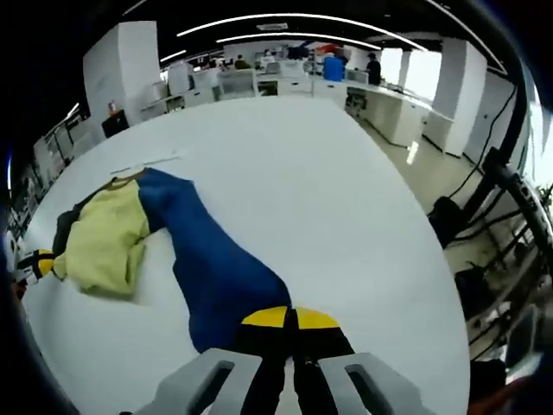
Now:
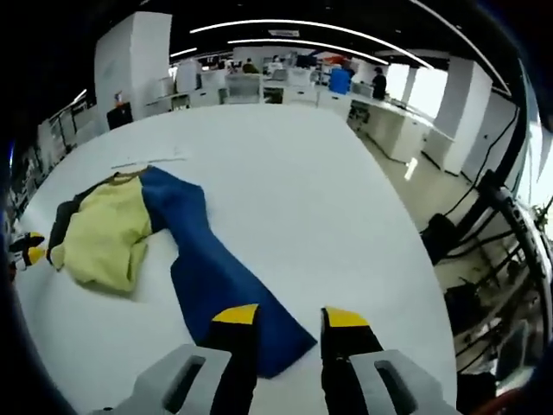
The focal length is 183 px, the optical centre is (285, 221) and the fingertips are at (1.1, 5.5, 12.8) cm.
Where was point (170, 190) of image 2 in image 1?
[168, 190]
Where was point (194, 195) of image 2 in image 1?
[191, 192]
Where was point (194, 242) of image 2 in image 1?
[193, 238]
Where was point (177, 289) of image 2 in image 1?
[182, 287]
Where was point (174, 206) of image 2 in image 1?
[172, 205]
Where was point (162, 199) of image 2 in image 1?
[160, 199]
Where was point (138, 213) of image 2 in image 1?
[136, 216]
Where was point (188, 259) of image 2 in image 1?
[188, 257]
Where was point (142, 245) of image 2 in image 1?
[139, 246]
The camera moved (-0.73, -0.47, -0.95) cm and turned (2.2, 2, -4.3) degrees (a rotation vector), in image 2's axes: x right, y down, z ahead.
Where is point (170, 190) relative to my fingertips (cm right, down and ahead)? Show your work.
In image 1: (168, 190)
Lens distortion: too large to triangulate
Estimated depth: about 23.3 cm
Right of the camera: about -17.2 cm
Down from the camera: about -4.6 cm
From the fingertips = (right, down, depth) - fingertips = (-17.2, -4.6, 23.3) - (1.1, 5.5, 12.8) = (-18.3, -10.1, 10.5) cm
If I closed now, would that point be between the fingertips? no
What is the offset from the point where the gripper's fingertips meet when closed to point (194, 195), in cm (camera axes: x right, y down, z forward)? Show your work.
In image 1: (191, 192)
Lens distortion: small
Without the rotation = (191, 192) rotated by (-2.2, -2, 4.3) degrees = (186, 191)
Shift in x = 186 - 194 = -8 px, too small to triangulate
Estimated depth: about 23.8 cm
Right of the camera: about -13.0 cm
Down from the camera: about -3.6 cm
From the fingertips = (right, down, depth) - fingertips = (-13.0, -3.6, 23.8) - (1.1, 5.5, 12.8) = (-14.1, -9.1, 11.0) cm
If I closed now, would that point be between the fingertips? no
